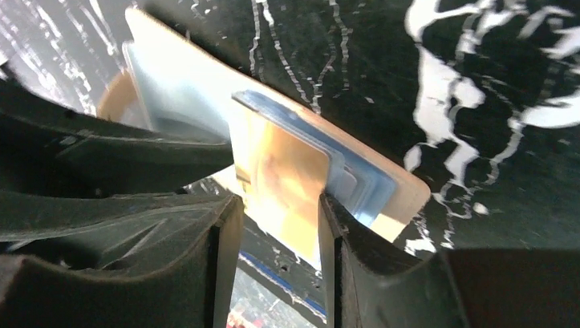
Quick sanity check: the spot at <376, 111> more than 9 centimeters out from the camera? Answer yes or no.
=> Yes
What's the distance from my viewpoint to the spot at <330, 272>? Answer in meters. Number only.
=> 0.105
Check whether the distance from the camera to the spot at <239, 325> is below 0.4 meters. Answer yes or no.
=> No
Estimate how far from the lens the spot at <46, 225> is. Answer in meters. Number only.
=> 0.132
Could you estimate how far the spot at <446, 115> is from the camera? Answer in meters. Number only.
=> 0.098
